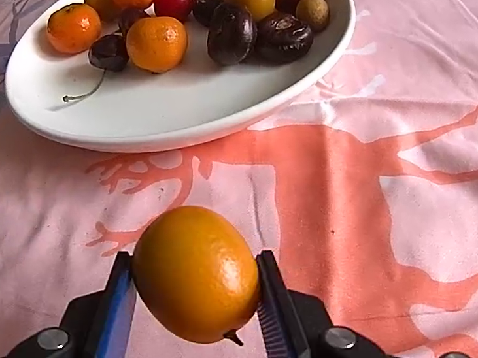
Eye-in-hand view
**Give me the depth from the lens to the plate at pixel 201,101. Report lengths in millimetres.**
roughly 243 mm

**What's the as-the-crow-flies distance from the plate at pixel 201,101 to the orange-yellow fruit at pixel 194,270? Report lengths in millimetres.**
roughly 156 mm

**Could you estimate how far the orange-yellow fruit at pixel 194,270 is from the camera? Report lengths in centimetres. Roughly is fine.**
roughly 10 cm

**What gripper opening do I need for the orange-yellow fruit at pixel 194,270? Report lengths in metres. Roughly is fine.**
roughly 0.03 m

